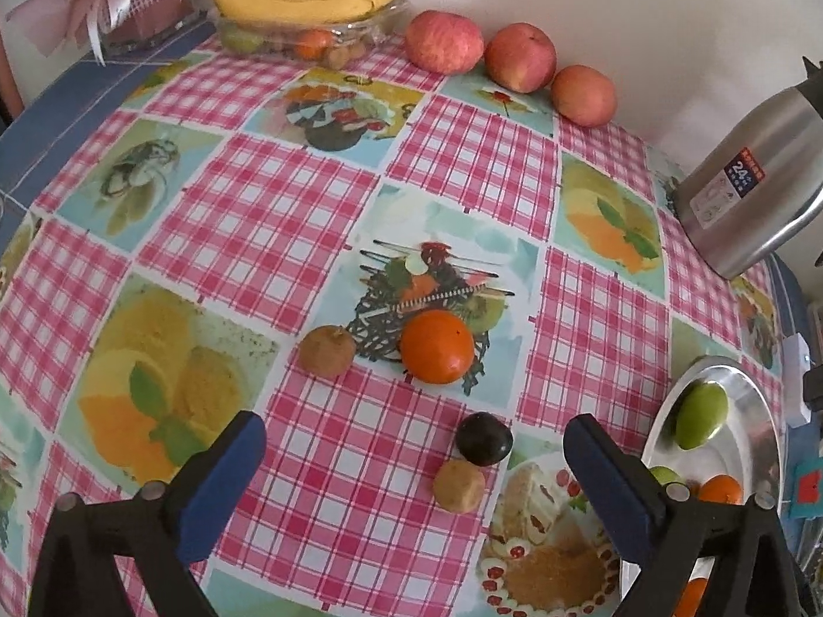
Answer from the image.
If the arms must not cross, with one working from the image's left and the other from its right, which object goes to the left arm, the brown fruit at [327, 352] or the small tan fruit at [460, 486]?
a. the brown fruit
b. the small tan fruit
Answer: a. the brown fruit
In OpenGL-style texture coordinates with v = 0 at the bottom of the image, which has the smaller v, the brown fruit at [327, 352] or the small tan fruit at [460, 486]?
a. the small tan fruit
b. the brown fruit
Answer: a. the small tan fruit
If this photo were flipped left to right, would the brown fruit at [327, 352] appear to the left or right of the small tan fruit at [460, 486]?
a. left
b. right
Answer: b. right
